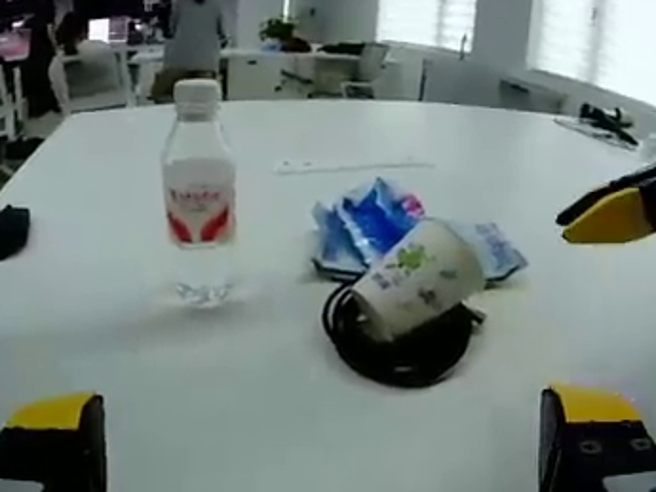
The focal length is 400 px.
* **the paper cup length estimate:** 3 inches.
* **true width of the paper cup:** 2 inches.
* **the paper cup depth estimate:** 10 inches.
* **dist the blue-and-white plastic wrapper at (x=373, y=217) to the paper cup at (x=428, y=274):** 6 inches.
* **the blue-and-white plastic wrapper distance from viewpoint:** 17 inches.
